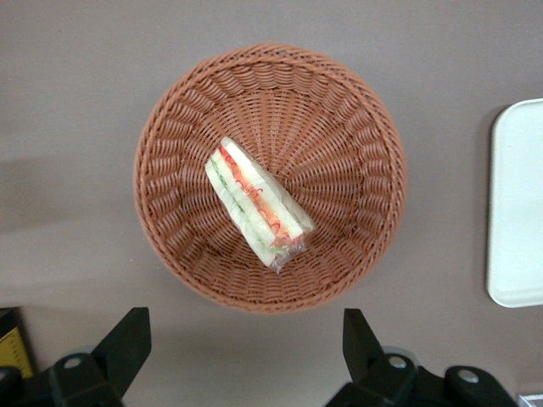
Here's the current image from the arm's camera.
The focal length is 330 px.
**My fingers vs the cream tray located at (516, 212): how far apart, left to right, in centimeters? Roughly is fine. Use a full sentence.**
The side-to-side move that centers the gripper on the cream tray located at (516, 212) is 32 cm right.

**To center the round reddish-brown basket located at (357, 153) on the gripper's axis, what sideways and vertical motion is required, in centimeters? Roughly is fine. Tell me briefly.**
Shift 11 cm right and 8 cm up.

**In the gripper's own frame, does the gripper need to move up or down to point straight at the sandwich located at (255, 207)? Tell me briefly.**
The gripper should go up.

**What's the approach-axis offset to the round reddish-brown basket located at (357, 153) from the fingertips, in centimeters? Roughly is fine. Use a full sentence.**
Depth-wise, along the approach, the round reddish-brown basket located at (357, 153) lies in front of the fingers by 24 cm.

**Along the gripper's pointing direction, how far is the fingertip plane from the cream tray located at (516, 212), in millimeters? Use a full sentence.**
For the fingertips to be even with the cream tray located at (516, 212), the arm must advance 251 mm.

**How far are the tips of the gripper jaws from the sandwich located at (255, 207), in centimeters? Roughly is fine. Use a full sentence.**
From the end effector fingertips to the sandwich located at (255, 207) it is 16 cm.

